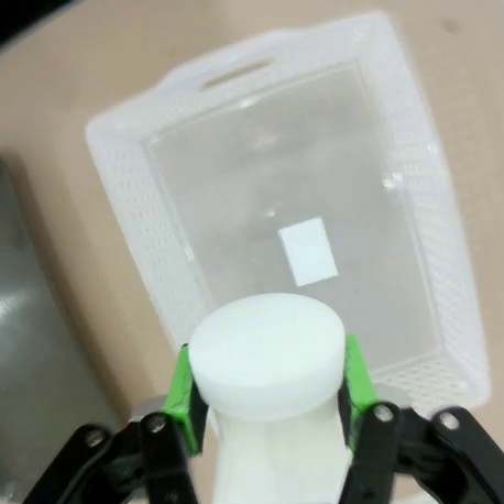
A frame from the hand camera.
The breadth of the white sticker near (304,241) is about four centimetres.
The distance separating the white sticker near (304,241) and the white basket near (299,131) is roughly nine centimetres.
